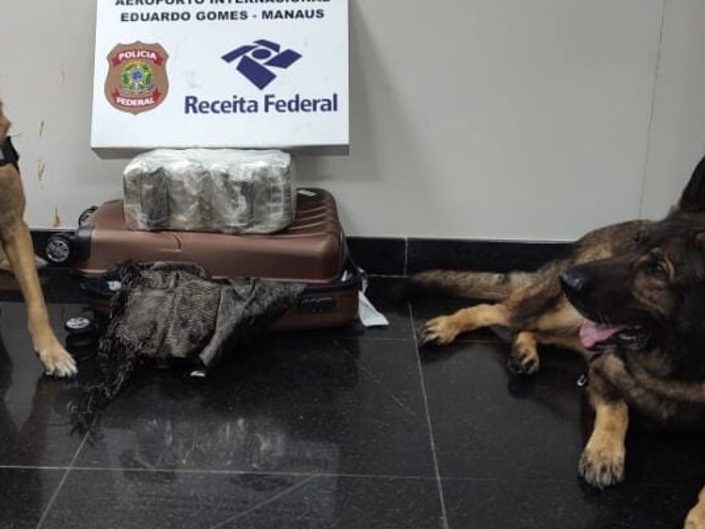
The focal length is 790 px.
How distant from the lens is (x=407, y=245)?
11.3 feet

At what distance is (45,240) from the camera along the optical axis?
11.3 feet

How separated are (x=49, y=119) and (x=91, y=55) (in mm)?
329

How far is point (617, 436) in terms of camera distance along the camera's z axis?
2106 mm

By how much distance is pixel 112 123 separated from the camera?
10.1 ft

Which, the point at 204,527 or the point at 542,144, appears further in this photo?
the point at 542,144

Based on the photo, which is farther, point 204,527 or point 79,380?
point 79,380

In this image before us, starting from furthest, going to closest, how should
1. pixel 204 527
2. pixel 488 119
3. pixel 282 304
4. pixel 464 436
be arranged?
1. pixel 488 119
2. pixel 282 304
3. pixel 464 436
4. pixel 204 527

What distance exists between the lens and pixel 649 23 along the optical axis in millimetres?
3128

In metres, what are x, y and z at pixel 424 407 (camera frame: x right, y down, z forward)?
(0.21, 0.43, 2.41)

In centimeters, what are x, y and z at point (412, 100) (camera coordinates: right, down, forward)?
(25, -68, 326)

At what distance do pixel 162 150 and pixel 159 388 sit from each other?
39.9 inches

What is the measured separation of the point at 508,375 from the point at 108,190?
6.16 feet

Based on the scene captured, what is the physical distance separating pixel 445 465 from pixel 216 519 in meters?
0.62

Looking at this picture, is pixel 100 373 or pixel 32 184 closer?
pixel 100 373

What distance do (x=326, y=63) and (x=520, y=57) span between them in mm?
785

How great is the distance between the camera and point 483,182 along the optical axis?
336 cm

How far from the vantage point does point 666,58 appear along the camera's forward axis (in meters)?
3.16

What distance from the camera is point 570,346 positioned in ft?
9.18

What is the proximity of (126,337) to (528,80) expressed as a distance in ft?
6.14

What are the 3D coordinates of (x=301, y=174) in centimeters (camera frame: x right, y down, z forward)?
(-22, -39, 338)

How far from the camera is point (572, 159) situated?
3.31 m

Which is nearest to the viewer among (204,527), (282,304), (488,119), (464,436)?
(204,527)
